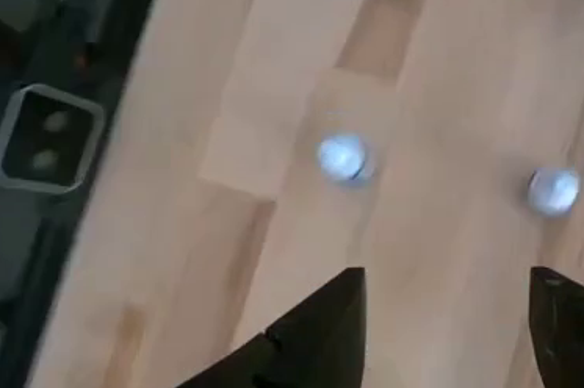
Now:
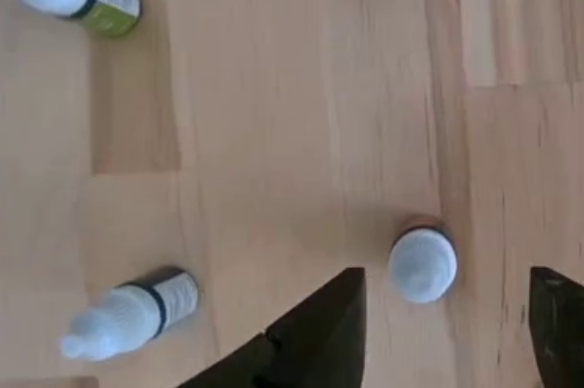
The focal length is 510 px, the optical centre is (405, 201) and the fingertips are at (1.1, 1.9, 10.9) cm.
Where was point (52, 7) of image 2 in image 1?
out of view
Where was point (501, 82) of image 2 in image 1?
out of view
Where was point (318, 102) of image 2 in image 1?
[507, 77]
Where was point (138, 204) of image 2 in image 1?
[359, 96]
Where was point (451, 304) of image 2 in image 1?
[549, 235]
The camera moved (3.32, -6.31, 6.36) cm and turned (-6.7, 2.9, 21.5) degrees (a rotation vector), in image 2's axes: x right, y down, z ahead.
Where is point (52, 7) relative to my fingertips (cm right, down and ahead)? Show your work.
Match in image 1: out of view, so can't triangulate
Depth ≈ 13.4 cm
Right of the camera ≈ -9.4 cm
Down from the camera ≈ -5.2 cm
From the fingertips = (right, down, depth) − fingertips = (-9.4, -5.2, 13.4) − (1.1, 1.9, 10.9) = (-10.5, -7.1, 2.5) cm
Between the fingers? no
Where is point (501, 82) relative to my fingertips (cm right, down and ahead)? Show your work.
Match in image 1: out of view, so can't triangulate
Depth ≈ 15.8 cm
Right of the camera = (x − centre x) × depth / focal length = (501 − 405) × 15.8 / 510 = 3.0 cm
Down from the camera = (y − centre y) × depth / focal length = (82 − 201) × 15.8 / 510 = -3.7 cm
From the fingertips = (right, down, depth) − fingertips = (3.0, -3.7, 15.8) − (1.1, 1.9, 10.9) = (1.9, -5.6, 4.9) cm
Between the fingers? no
